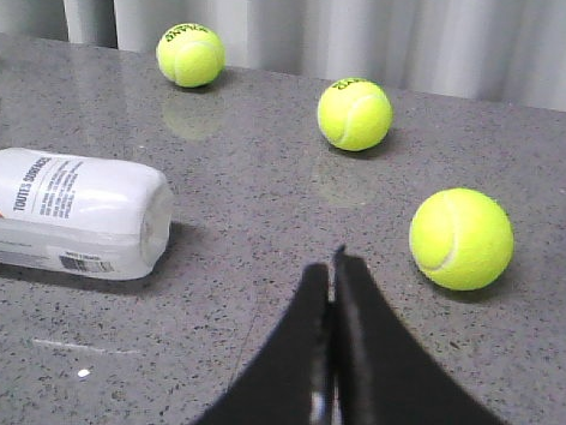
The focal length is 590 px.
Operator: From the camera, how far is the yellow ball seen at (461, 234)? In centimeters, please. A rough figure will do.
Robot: 37 centimeters
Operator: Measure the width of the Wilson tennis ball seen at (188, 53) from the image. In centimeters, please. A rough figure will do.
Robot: 7 centimeters
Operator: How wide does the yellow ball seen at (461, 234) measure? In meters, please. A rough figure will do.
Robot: 0.07 meters
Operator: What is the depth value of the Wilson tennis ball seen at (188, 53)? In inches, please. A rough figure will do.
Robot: 24 inches
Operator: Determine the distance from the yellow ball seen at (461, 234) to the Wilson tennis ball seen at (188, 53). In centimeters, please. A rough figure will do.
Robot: 35 centimeters
